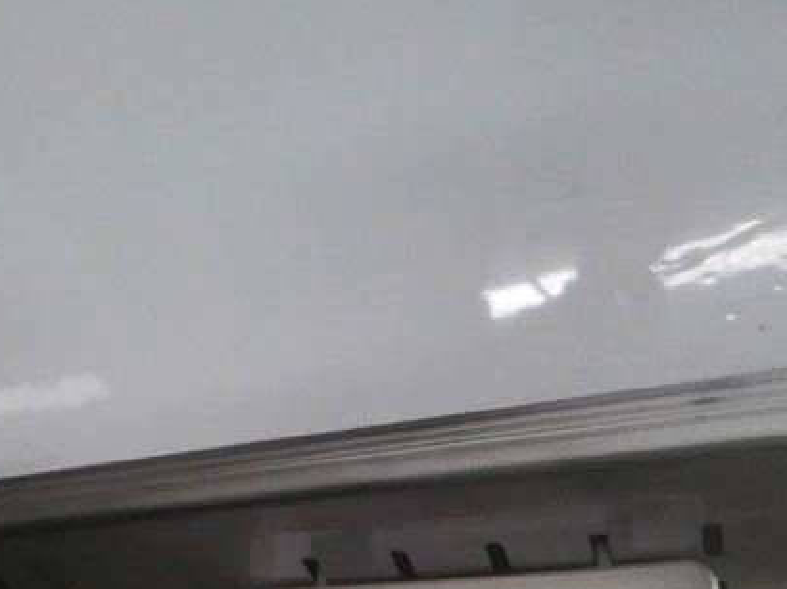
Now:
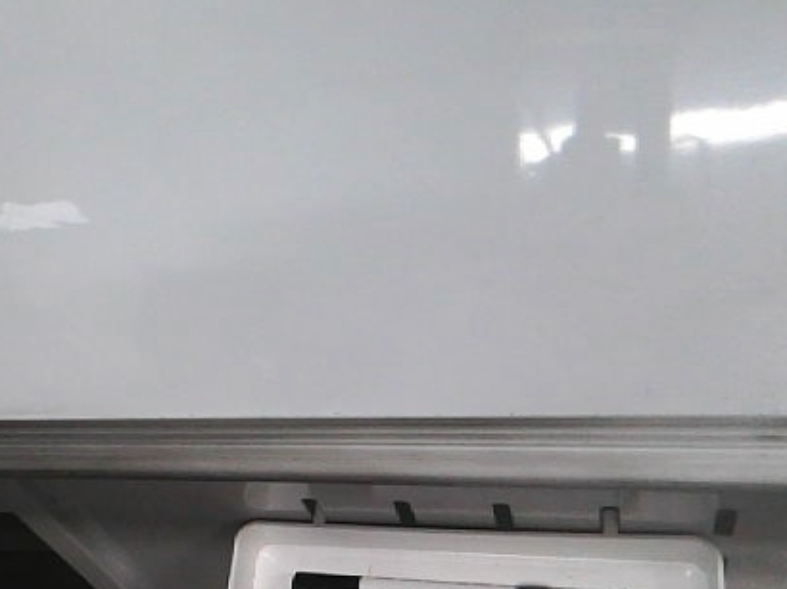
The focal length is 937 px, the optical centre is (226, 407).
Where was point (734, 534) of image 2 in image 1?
[724, 553]
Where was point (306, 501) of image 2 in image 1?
[307, 562]
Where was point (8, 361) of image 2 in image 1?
[8, 421]
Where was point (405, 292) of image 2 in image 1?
[358, 309]
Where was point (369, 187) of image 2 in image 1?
[316, 218]
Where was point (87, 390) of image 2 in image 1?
[80, 439]
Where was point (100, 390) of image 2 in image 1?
[93, 437]
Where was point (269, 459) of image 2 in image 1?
[251, 483]
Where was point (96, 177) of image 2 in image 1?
[78, 240]
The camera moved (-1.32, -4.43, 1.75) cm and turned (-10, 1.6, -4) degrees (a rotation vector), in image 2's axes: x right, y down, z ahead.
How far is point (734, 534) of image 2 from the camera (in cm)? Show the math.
In image 1: (724, 553)
Lens distortion: small
Corrected for the turn = (724, 553) rotated by (10, -1.6, 4) degrees = (679, 420)
Parallax in y = 420 - 534 = -114 px
Pixels from centre = 420 - 407 = 13 px
Depth = (focal length * move down - pixels from centre * move ahead) / parallax = (937 * (-4.43) - 13 * 1.75) / (-114) = (-4150.91 - 22.75) / (-114) = -4173.66 / (-114) = 36.6 cm
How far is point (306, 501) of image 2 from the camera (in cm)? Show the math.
In image 1: (307, 562)
Lens distortion: small
Corrected for the turn = (307, 562) rotated by (10, -1.6, 4) degrees = (275, 401)
Parallax in y = 401 - 501 = -100 px
Pixels from centre = 401 - 407 = -6 px
Depth = (focal length * move down - pixels from centre * move ahead) / parallax = (937 * (-4.43) - (-6) * 1.75) / (-100) = (-4150.91 - (-10.5)) / (-100) = -4140.41 / (-100) = 41.4 cm
